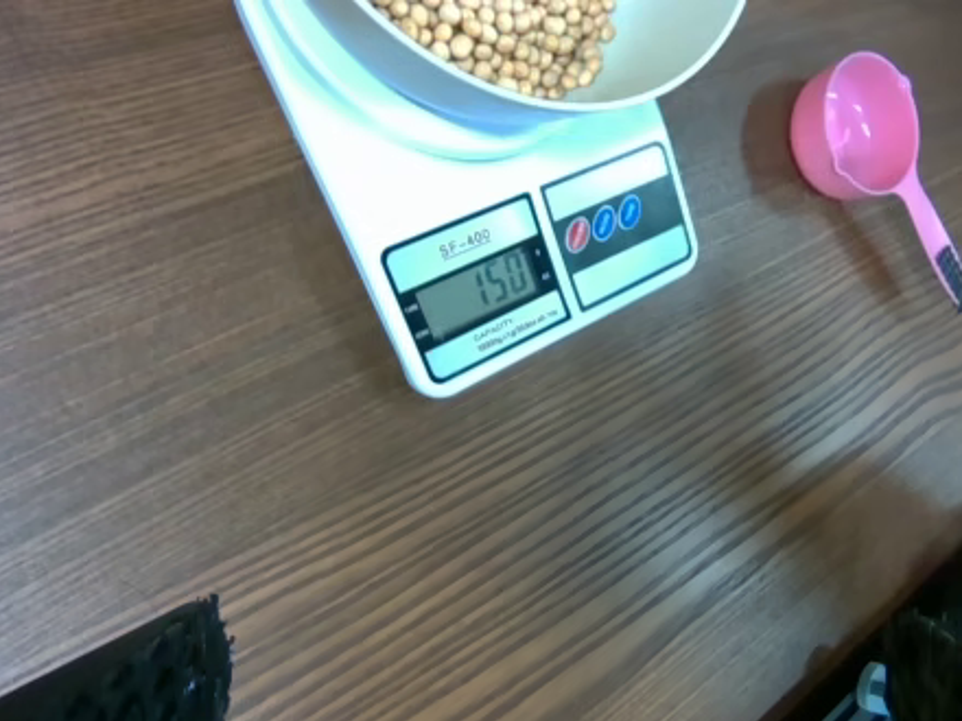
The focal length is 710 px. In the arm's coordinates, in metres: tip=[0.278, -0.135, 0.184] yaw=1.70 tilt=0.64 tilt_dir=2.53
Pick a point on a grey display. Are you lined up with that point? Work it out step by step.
Grey display: at (493, 285)
Spot straight below the gripper: (339, 482)
Gap right in the picture ~ 0.054 m
Gap up in the picture ~ 0.078 m
Picture right, in the arm's axes = (cos(yaw), sin(yaw)) = (cos(1.70), sin(1.70)) = (-0.129, 0.992)
Picture up, in the arm's axes = (-sin(yaw), cos(yaw)) = (-0.992, -0.129)
Move = gap right * picture right + gap up * picture up = 0.054 * (-0.129, 0.992) + 0.078 * (-0.992, -0.129) = (-0.084, 0.044) m
Target = tip + move = (0.278, -0.135) + (-0.084, 0.044) = (0.194, -0.091) m
Distance to move = sqrt((-0.084)**2 + 0.044**2) = 0.095 m
Lined up (within 0.02 m)? 0.095 >= 0.02, so no
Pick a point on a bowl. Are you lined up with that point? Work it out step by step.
Bowl: at (672, 31)
Spot straight below the gripper: (339, 482)
Gap right in the picture ~ 0.098 m
Gap up in the picture ~ 0.162 m
Picture right, in the arm's axes = (cos(yaw), sin(yaw)) = (cos(1.70), sin(1.70)) = (-0.129, 0.992)
Picture up, in the arm's axes = (-sin(yaw), cos(yaw)) = (-0.992, -0.129)
Move = gap right * picture right + gap up * picture up = 0.098 * (-0.129, 0.992) + 0.162 * (-0.992, -0.129) = (-0.173, 0.076) m
Target = tip + move = (0.278, -0.135) + (-0.173, 0.076) = (0.105, -0.059) m
Distance to move = sqrt((-0.173)**2 + 0.076**2) = 0.189 m
Lined up (within 0.02 m)? 0.189 >= 0.02, so no
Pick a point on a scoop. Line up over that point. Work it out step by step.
Scoop: at (858, 134)
Spot straight below the gripper: (339, 482)
Gap right in the picture ~ 0.273 m
Gap up in the picture ~ 0.181 m
Picture right, in the arm's axes = (cos(yaw), sin(yaw)) = (cos(1.70), sin(1.70)) = (-0.129, 0.992)
Picture up, in the arm's axes = (-sin(yaw), cos(yaw)) = (-0.992, -0.129)
Move = gap right * picture right + gap up * picture up = 0.273 * (-0.129, 0.992) + 0.181 * (-0.992, -0.129) = (-0.215, 0.247) m
Target = tip + move = (0.278, -0.135) + (-0.215, 0.247) = (0.063, 0.112) m
Distance to move = sqrt((-0.215)**2 + 0.247**2) = 0.327 m
Lined up to begin with (within 0.02 m)? 0.327 >= 0.02, so no
